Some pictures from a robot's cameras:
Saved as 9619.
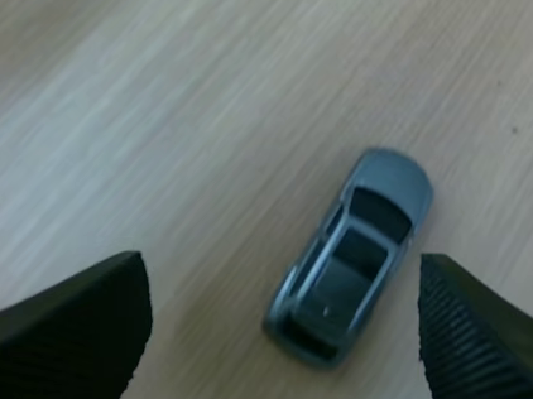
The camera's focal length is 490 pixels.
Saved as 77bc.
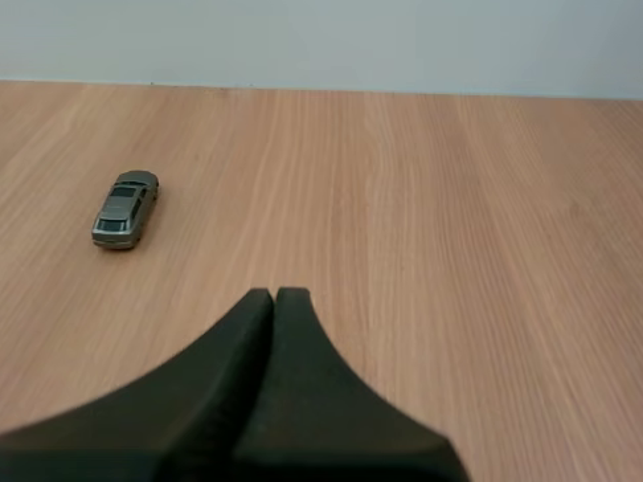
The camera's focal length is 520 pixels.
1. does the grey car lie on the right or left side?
Left.
